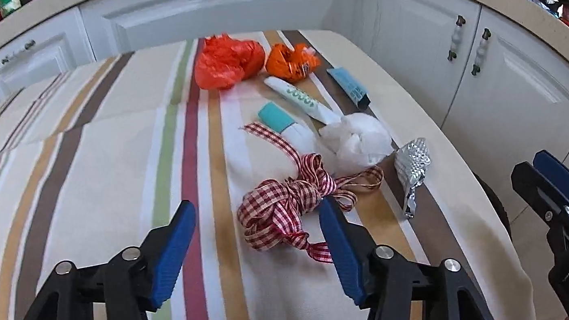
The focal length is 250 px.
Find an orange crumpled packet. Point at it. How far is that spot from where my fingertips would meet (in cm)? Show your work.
Where the fingertips would meet: pixel (256, 206), depth: about 13.1 cm
Orange crumpled packet: pixel (291, 60), depth: about 24.3 cm
Ahead = object depth - fingertip depth = 24.3 - 13.1 = 11.2 cm
Right of the fingertips: about 3.6 cm
Down from the fingertips: about -11.8 cm
Straight-line distance = sqrt(ahead^2 + right^2 + down^2) = sqrt(11.2^2 + 3.6^2 + (-11.8)^2) = 16.7 cm
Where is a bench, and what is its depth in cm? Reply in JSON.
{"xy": [91, 177], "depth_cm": 17.1}
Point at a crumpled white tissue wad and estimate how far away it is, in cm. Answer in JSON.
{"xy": [358, 139], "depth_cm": 14.0}
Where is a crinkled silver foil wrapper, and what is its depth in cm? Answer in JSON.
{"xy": [410, 172], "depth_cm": 12.6}
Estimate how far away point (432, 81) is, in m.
0.530
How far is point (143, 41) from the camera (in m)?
0.529
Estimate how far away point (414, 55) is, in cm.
56.0
